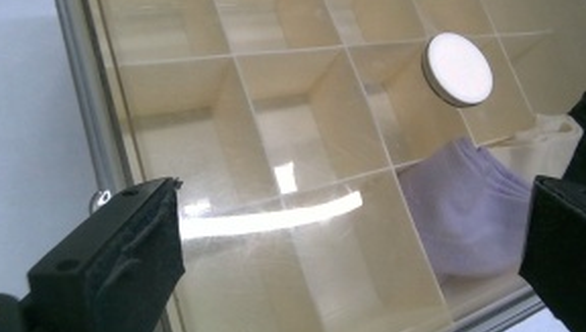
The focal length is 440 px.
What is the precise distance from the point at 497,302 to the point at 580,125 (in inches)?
5.11

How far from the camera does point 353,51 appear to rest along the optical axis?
22.3 cm

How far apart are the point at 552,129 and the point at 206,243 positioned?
18.9 centimetres

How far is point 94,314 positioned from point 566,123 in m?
0.248

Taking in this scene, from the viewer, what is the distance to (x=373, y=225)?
8.68 inches

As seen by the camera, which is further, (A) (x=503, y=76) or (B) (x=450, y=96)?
(A) (x=503, y=76)

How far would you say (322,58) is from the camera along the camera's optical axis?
218 mm

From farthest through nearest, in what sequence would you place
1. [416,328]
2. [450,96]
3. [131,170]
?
[450,96], [416,328], [131,170]

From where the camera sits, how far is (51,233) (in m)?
0.188

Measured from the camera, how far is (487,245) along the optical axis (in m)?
0.200

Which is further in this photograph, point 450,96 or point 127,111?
point 450,96

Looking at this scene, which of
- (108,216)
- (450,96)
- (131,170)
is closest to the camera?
(108,216)

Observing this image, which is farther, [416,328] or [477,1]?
[477,1]

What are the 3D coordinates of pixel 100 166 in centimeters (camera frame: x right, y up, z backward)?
(-5.2, 0.0, -12.2)

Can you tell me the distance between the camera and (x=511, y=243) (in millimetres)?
202

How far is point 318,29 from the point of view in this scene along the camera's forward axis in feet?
0.753

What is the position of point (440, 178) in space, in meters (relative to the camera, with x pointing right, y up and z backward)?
(0.066, -0.005, -0.195)

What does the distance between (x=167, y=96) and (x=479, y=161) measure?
5.62 inches

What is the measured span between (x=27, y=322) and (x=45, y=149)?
0.154 m

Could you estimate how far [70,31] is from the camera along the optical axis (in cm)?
13.2

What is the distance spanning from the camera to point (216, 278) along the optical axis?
0.202 meters

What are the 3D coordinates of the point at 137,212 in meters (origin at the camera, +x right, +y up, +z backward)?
(-0.028, -0.008, -0.081)

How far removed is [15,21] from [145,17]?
0.058 meters
